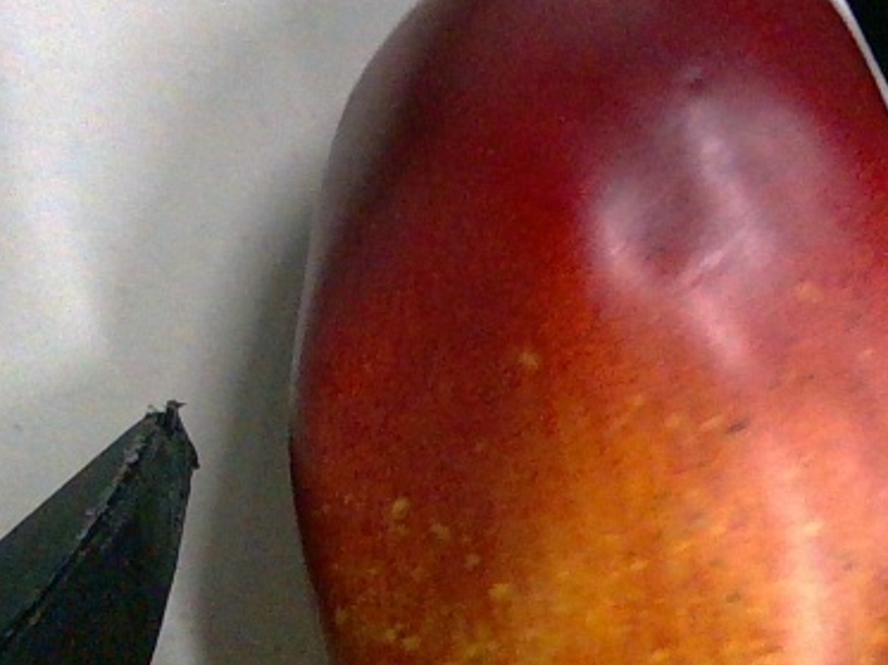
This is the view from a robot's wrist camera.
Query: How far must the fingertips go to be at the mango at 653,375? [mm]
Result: 36
